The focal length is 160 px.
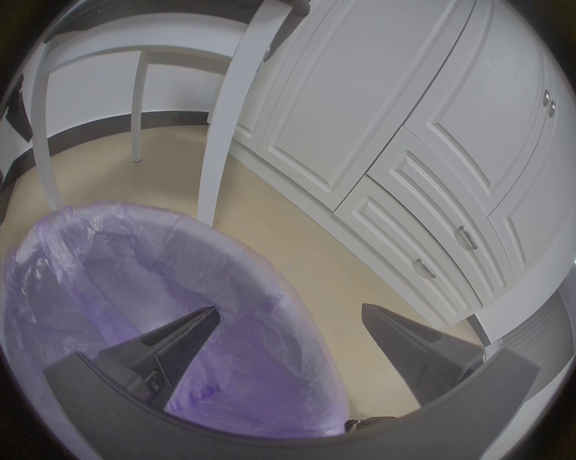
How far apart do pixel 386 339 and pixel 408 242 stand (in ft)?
1.734

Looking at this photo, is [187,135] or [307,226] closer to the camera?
[307,226]

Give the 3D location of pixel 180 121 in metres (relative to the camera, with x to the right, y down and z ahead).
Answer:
(-0.640, -0.650, 0.689)

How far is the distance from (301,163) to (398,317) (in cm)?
55.5

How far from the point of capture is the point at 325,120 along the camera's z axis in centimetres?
42.8

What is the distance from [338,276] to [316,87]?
0.617m

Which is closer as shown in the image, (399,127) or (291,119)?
(399,127)

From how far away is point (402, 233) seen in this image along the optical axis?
0.452m

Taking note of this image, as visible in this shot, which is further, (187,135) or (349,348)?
(187,135)

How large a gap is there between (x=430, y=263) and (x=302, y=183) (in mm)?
558

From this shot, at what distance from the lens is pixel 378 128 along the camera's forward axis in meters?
0.361

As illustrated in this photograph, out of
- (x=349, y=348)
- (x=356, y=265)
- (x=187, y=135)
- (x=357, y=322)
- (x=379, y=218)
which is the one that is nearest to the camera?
(x=349, y=348)

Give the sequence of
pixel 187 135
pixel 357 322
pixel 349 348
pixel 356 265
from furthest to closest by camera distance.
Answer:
1. pixel 187 135
2. pixel 356 265
3. pixel 357 322
4. pixel 349 348

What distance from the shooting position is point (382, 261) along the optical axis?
0.535 m

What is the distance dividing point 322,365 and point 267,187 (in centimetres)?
63.8

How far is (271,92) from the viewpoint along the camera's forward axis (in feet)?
1.507

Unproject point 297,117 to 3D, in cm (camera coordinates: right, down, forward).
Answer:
(3.5, -38.8, 46.5)

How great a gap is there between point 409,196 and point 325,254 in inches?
12.87

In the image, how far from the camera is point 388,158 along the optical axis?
0.383 meters

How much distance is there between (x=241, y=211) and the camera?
0.477 metres

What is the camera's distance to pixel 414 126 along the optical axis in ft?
1.003

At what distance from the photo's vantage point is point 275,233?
482 mm

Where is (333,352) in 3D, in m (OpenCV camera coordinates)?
(0.106, 0.283, 0.295)
